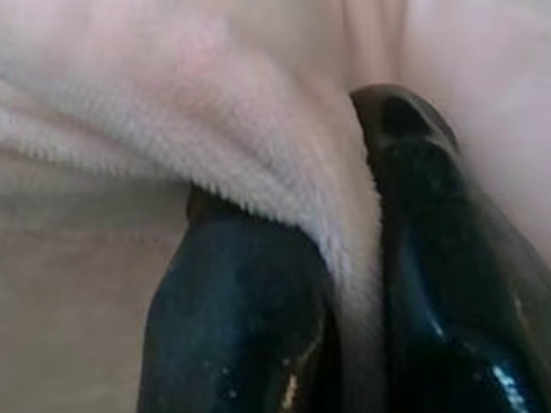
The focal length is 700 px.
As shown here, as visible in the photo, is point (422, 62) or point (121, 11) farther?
point (422, 62)

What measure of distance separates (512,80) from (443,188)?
1.85 inches

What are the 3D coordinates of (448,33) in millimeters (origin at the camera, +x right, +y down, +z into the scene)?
(27, -27, 106)

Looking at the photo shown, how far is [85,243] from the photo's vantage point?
0.093 m

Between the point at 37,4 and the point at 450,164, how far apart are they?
0.143 feet

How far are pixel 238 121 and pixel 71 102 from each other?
18 millimetres

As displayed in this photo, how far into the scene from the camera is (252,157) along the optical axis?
6.3 cm

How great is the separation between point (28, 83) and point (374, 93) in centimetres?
4.0

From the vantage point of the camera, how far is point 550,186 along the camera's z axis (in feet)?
0.313

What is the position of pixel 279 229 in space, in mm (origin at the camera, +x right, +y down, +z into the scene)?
(0, 2, 61)

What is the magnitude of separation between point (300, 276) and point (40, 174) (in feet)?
0.116

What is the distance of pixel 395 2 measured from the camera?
106 mm

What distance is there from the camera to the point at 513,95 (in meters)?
0.102

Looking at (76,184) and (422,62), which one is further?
(422,62)

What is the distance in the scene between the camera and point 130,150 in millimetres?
69

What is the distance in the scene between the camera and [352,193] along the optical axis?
63 millimetres

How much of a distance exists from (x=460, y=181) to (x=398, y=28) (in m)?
0.048

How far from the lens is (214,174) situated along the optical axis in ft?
0.209

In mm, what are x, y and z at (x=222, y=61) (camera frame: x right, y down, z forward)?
(-5, -14, 64)

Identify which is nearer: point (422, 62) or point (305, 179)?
point (305, 179)

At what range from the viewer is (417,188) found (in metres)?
0.064
